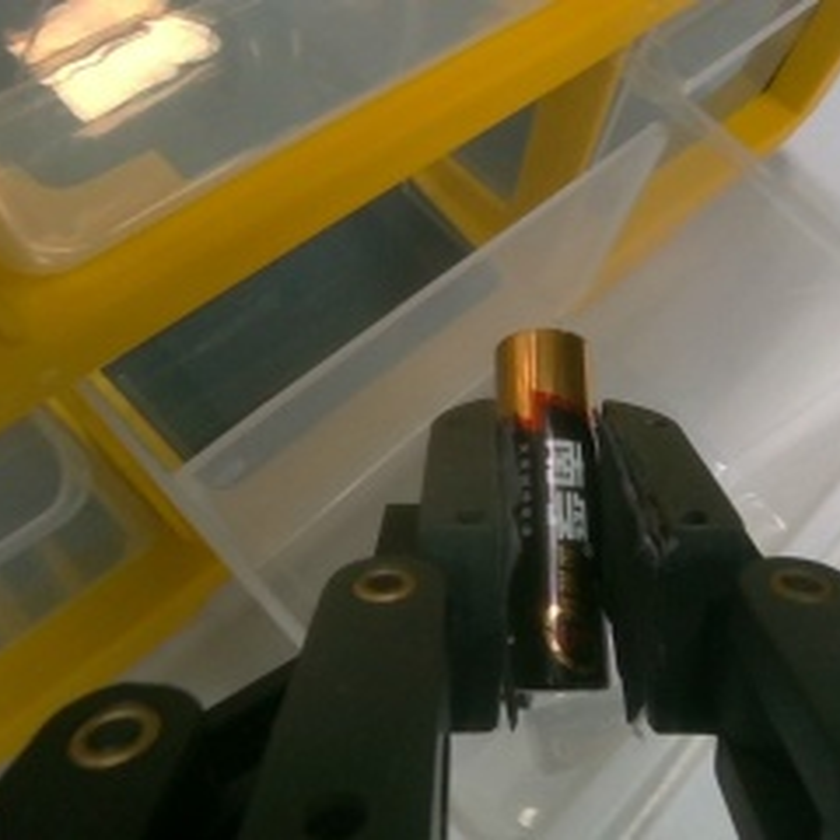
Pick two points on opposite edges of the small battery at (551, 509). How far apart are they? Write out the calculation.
Actual size ~ 4.4 cm
Edge pixels: (543, 330), (559, 686)
Apparent size = sqrt((559 - 543)**2 + (686 - 330)**2) = 356 px
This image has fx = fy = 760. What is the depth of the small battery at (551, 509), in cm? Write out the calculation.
Depth = focal length * actual size / apparent size = 760 * 4.4 / 356 = 9.4 cm
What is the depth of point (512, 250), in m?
0.144
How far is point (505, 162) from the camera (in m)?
0.202
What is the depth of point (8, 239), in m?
0.089
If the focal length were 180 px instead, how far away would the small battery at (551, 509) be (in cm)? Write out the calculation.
Depth = focal length * actual size / apparent size = 180 * 4.4 / 356 = 2.2 cm
